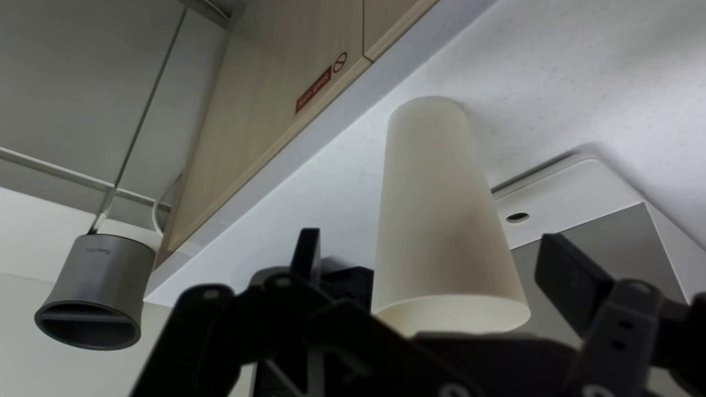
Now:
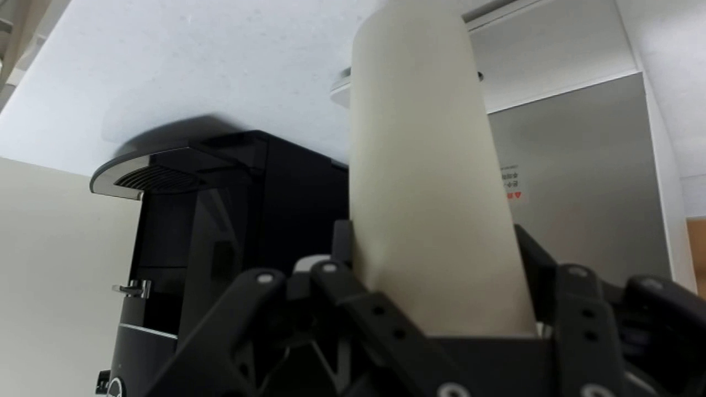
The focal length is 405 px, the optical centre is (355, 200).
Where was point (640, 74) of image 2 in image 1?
[643, 203]
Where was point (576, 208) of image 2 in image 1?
hidden
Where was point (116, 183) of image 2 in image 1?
hidden
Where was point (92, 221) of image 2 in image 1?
hidden
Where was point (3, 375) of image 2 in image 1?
out of view
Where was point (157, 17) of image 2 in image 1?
[310, 202]
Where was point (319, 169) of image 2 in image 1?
hidden
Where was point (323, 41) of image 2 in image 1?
hidden
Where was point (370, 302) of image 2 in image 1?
on the gripper
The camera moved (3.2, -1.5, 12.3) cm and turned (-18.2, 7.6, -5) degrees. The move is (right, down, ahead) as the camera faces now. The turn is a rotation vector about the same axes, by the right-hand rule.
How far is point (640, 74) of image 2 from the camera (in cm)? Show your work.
Same point in image 1: (643, 203)
Lens distortion: small
Without the rotation = (643, 203) rotated by (18.2, -7.6, 5) degrees = (582, 98)
Disparity in x = 582 - 640 = -58 px
Pixels from centre = 582 - 355 = 227 px
Depth = (focal length * move right - pixels from centre * move ahead) / disparity = (405 * 3.2 - 227 * 12.3) / (-58) = (1296 - 2792.1) / (-58) = -1496.1 / (-58) = 25.8 cm
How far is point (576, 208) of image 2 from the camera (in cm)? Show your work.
Same point in image 1: hidden, so can't triangulate
Depth by eye ~ 25.8 cm
